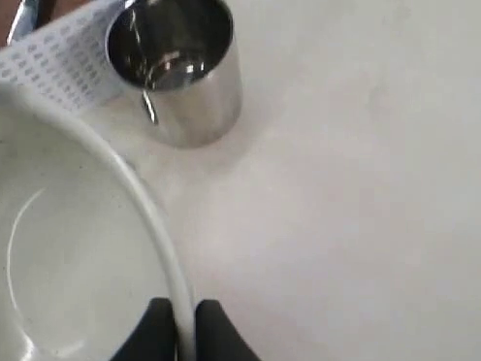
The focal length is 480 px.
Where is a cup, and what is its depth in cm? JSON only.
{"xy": [171, 49], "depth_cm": 28.2}
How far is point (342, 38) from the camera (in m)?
0.31
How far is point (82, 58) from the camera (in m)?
0.28
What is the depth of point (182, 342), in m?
0.10
